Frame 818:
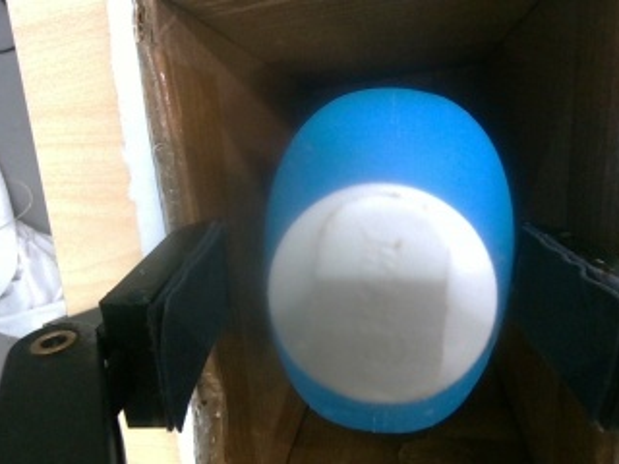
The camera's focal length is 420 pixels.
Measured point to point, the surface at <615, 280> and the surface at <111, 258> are 12 inches apart.
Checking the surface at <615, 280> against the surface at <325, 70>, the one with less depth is the surface at <615, 280>.
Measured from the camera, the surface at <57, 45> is 11 inches away.
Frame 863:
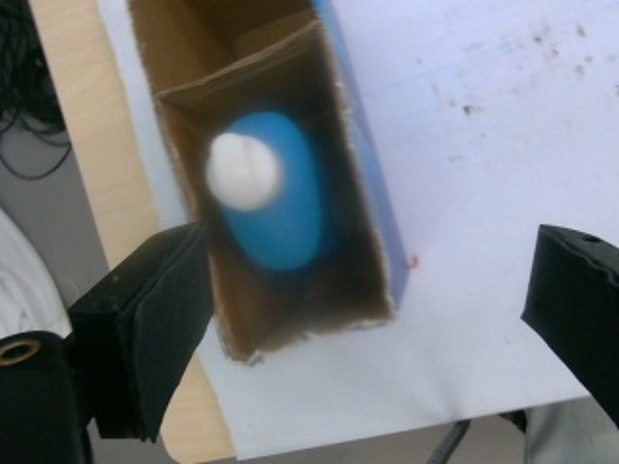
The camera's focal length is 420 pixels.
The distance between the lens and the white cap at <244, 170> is 7 inches.
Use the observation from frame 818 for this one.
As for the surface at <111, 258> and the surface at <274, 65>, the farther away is the surface at <111, 258>.
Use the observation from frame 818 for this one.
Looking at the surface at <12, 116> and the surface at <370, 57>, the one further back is the surface at <12, 116>.
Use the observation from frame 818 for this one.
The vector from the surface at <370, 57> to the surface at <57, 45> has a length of 9 inches.
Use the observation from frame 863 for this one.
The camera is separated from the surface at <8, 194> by 49 inches.
